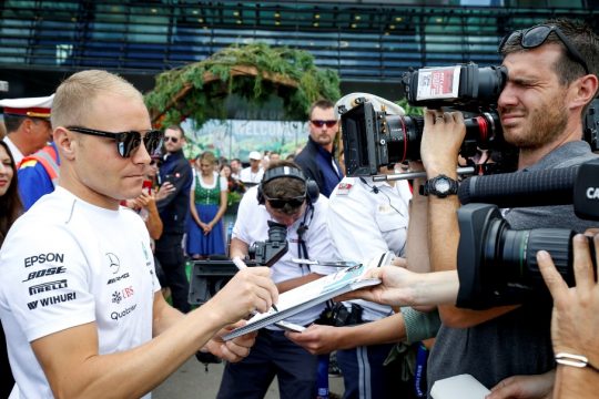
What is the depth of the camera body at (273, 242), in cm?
224.6
